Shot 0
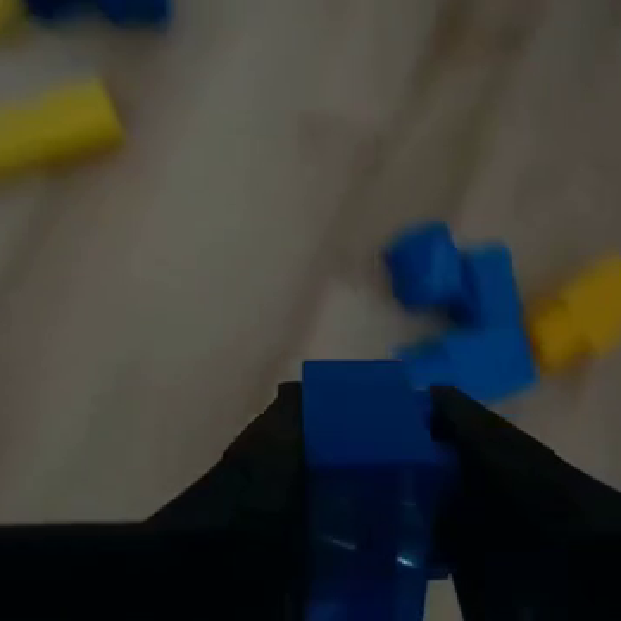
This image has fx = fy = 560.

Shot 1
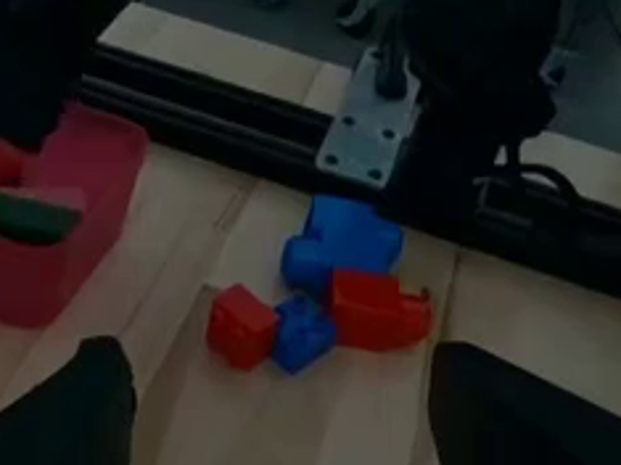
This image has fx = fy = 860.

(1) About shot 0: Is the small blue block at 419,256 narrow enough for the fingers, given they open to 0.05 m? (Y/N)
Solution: Y
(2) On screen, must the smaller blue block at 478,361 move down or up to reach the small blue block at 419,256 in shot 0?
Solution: up
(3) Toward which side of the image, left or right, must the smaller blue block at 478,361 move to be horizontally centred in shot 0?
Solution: left
